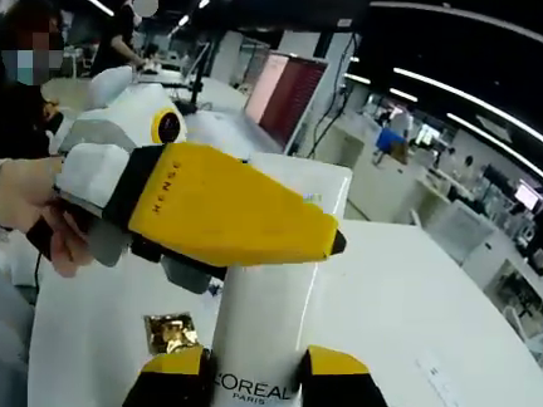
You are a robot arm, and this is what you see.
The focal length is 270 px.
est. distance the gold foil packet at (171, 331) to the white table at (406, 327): 43 centimetres
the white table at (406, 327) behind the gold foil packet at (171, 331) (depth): 15 centimetres
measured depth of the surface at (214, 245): 8 centimetres
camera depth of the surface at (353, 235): 70 centimetres
